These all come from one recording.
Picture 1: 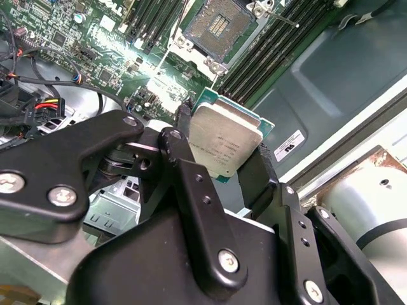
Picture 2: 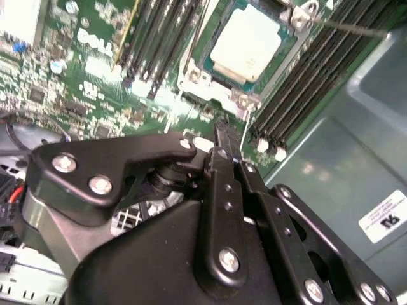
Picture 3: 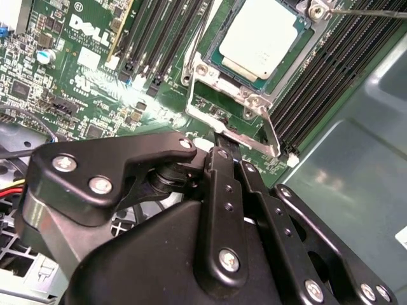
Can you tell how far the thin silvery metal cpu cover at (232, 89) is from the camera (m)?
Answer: 0.185
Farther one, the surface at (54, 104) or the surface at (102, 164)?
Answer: surface at (54, 104)
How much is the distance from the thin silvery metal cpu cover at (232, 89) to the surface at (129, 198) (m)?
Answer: 0.119
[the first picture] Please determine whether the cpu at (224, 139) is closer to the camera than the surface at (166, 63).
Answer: yes
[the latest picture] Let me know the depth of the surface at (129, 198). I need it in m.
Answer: 0.099
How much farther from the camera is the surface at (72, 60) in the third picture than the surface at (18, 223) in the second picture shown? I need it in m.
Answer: 0.099
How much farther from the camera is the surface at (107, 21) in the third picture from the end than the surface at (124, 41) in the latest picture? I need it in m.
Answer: 0.095
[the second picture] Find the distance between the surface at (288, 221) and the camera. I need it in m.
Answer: 0.092
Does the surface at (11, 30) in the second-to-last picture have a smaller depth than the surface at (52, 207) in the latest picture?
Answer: no
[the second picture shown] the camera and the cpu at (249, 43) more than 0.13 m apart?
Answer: yes
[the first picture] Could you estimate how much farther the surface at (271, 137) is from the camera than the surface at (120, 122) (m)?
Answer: 0.146
